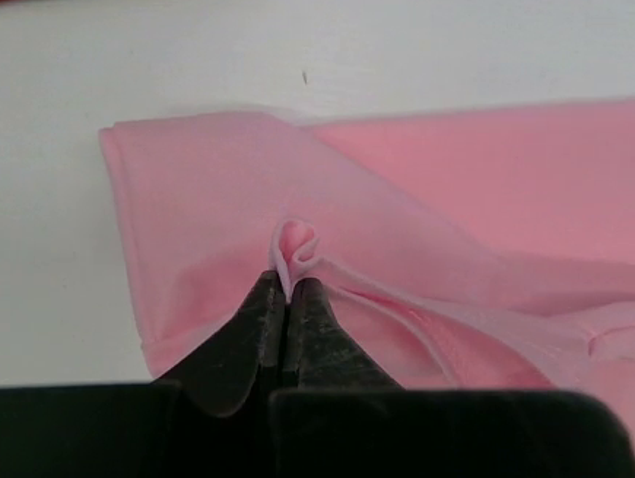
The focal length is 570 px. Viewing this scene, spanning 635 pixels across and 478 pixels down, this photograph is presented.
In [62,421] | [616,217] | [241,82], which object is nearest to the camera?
[62,421]

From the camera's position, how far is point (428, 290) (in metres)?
0.266

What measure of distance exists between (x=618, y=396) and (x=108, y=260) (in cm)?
25.5

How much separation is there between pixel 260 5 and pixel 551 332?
0.702ft

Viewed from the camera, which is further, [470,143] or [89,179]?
[89,179]

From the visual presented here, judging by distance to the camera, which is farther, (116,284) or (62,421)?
(116,284)

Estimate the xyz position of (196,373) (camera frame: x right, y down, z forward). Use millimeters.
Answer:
(-18, 19, 83)

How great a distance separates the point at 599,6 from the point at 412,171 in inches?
4.76

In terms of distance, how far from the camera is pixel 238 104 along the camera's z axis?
0.288m

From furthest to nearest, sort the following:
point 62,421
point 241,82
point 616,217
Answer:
1. point 241,82
2. point 616,217
3. point 62,421

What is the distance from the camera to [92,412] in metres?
0.034

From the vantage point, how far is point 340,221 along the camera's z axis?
0.269m

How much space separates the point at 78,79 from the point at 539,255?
0.249 meters

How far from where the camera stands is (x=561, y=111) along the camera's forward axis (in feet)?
0.887

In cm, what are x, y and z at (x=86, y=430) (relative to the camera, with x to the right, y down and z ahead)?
(-1.3, 1.1, 3.3)

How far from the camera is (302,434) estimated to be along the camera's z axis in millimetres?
33

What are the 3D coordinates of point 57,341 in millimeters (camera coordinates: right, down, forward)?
(-133, 52, 293)

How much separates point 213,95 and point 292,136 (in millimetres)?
47

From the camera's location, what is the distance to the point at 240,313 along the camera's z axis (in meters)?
0.112

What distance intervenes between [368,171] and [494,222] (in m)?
0.064

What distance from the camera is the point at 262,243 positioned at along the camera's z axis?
270 mm

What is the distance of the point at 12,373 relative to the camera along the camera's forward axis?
0.294 meters

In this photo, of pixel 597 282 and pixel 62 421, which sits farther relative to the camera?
pixel 597 282
